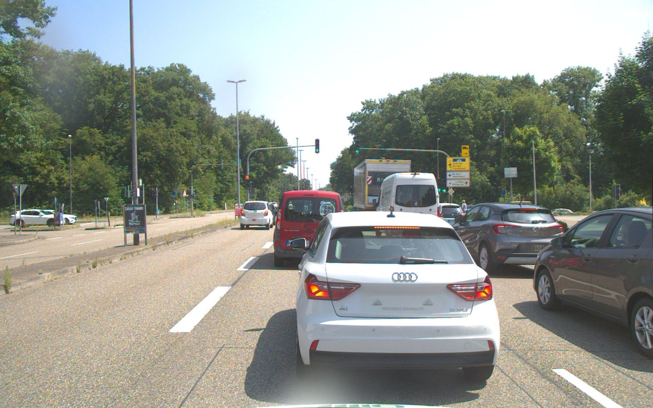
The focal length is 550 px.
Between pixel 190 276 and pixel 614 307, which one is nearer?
pixel 614 307

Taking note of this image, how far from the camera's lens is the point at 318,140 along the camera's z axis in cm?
4720

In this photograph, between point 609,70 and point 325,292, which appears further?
point 609,70

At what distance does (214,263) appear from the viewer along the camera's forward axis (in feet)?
44.5

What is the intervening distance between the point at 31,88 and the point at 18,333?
33550mm

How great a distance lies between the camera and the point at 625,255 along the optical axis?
20.2 feet

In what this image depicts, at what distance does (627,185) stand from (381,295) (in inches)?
968

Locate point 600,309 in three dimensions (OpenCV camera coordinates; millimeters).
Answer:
(3294, 1278, 6742)

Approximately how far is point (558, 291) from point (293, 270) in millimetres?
6155

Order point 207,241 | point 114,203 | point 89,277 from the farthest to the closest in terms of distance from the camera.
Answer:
1. point 114,203
2. point 207,241
3. point 89,277

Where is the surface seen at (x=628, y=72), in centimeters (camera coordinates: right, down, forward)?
(1317, -542, 2436)

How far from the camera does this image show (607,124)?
23.8 meters

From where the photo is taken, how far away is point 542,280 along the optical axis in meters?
8.39

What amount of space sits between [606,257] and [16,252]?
68.0 ft

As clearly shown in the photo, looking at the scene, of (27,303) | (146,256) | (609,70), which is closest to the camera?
(27,303)

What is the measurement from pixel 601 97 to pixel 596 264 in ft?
70.8

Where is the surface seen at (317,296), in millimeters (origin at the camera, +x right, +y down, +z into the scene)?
(-111, 731, 4376)

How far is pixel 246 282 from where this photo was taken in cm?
1050

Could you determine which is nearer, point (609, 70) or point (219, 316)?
point (219, 316)

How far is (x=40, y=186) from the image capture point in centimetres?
7198

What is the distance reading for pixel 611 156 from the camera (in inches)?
951

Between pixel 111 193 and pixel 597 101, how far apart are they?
65307 millimetres

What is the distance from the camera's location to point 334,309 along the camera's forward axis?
429 centimetres
